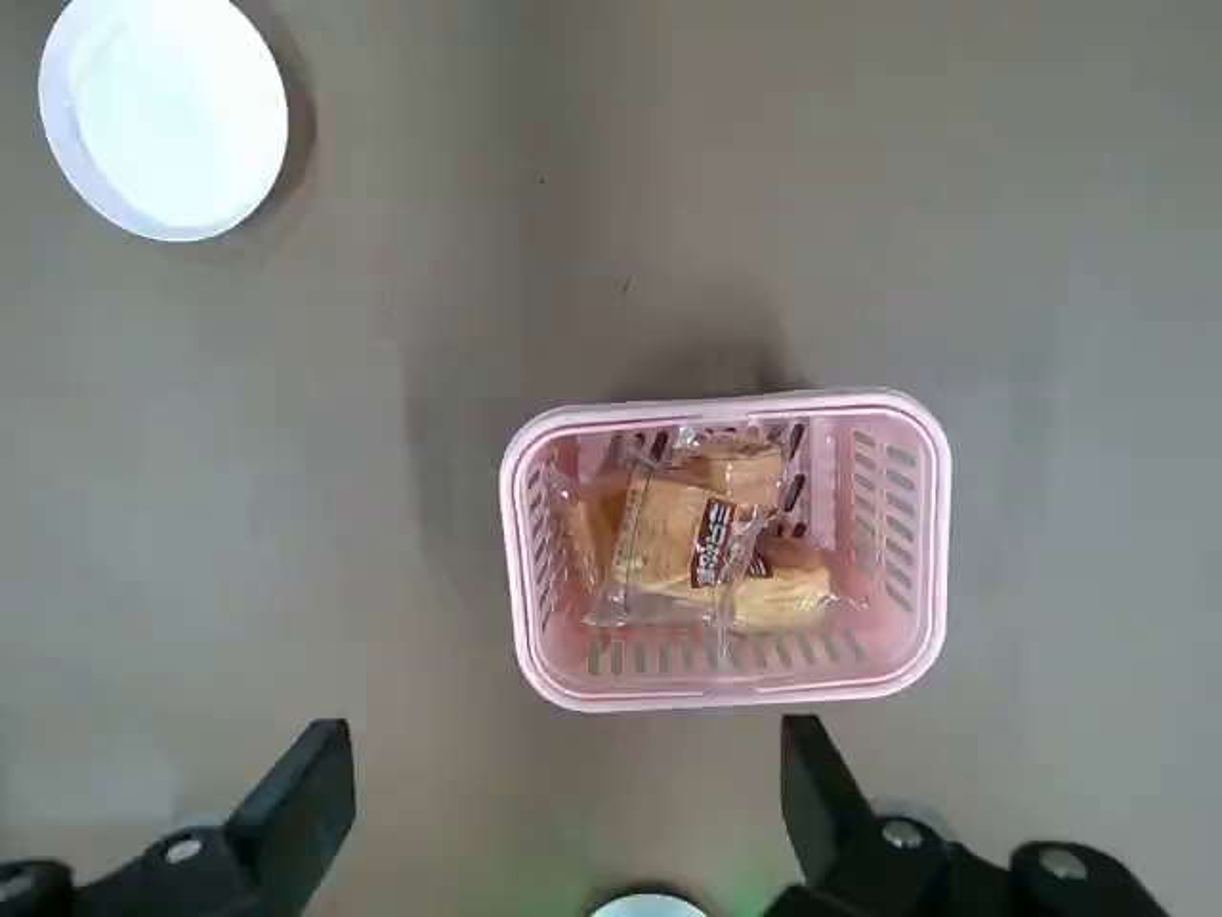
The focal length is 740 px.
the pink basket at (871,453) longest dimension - 267 millimetres
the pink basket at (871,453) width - 188 millimetres
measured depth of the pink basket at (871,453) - 525 millimetres
